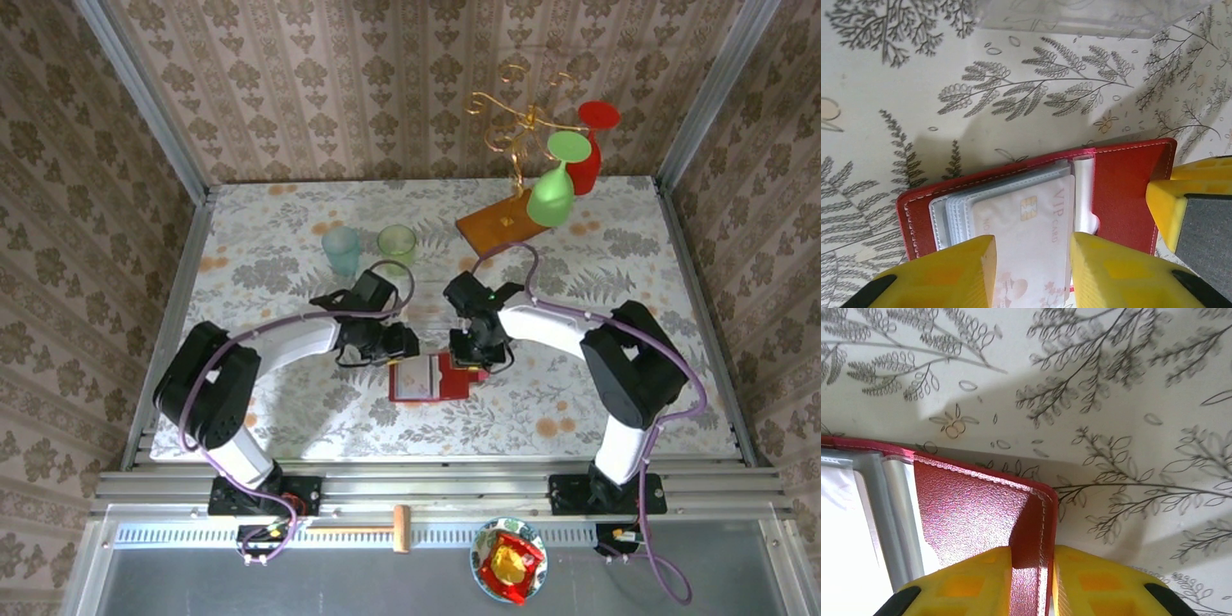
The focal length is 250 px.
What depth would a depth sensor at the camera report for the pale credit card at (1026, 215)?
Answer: Looking through the camera, the pale credit card at (1026, 215) is about 4.6 inches away.
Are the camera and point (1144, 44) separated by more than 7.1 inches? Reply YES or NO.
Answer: NO.
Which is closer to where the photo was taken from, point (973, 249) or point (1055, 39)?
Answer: Out of point (973, 249) and point (1055, 39), closest to the camera is point (973, 249).
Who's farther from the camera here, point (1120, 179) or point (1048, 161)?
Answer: Comparing point (1120, 179) with point (1048, 161), the object at greater depth is point (1120, 179).
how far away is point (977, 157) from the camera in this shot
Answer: The camera is separated from point (977, 157) by 4.4 inches.
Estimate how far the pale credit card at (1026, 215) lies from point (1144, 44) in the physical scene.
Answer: The 3D distance between point (1144, 44) and the pale credit card at (1026, 215) comes to 4.6 inches.
